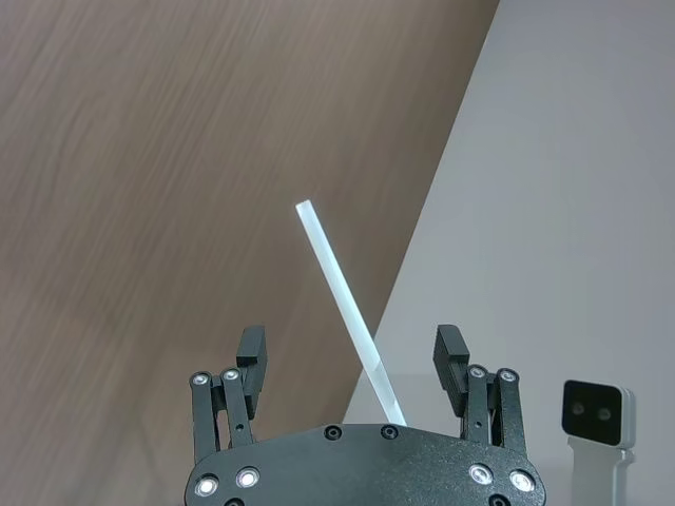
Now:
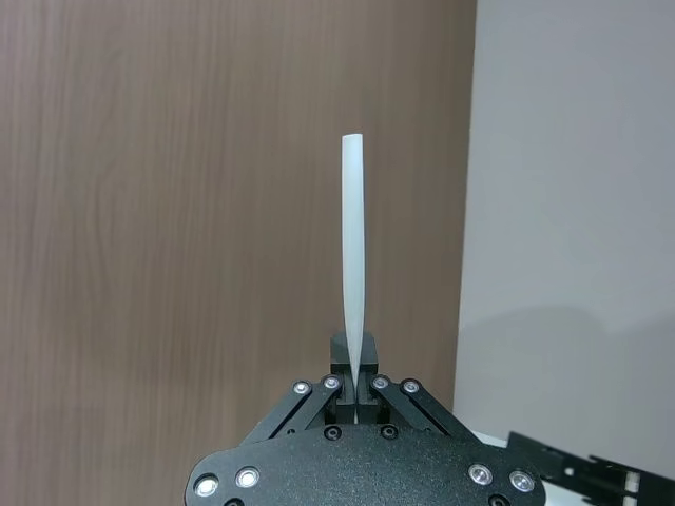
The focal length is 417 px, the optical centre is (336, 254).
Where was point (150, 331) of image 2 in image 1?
[98, 261]
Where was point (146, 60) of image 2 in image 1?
[184, 28]
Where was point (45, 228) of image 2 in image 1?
[42, 131]
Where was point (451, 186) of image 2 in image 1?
[409, 240]
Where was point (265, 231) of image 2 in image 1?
[233, 213]
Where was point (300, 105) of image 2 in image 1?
[300, 118]
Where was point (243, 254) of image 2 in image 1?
[206, 226]
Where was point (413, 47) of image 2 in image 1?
[412, 110]
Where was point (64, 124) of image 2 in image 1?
[94, 51]
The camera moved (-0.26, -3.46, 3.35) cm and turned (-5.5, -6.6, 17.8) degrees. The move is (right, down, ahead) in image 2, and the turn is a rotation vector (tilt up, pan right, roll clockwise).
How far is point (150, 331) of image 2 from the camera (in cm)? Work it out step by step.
In image 1: (98, 261)
Lens distortion: small
With the camera's turn undone = (98, 261) rotated by (5.5, 6.6, -17.8) degrees = (165, 283)
Parallax in y = 283 - 331 = -48 px
Pixels from centre = 283 - 254 = 29 px
Depth = (focal length * move down - pixels from centre * move ahead) / parallax = (417 * (-3.46) - 29 * 3.35) / (-48) = (-1442.82 - 97.15) / (-48) = -1539.97 / (-48) = 32.1 cm
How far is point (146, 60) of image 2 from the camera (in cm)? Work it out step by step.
In image 1: (184, 28)
Lens distortion: small
With the camera's turn undone = (184, 28) rotated by (5.5, 6.6, -17.8) degrees = (162, 37)
Parallax in y = 37 - 60 = -23 px
Pixels from centre = 37 - 254 = -217 px
Depth = (focal length * move down - pixels from centre * move ahead) / parallax = (417 * (-3.46) - (-217) * 3.35) / (-23) = (-1442.82 - (-726.95)) / (-23) = -715.87 / (-23) = 31.1 cm
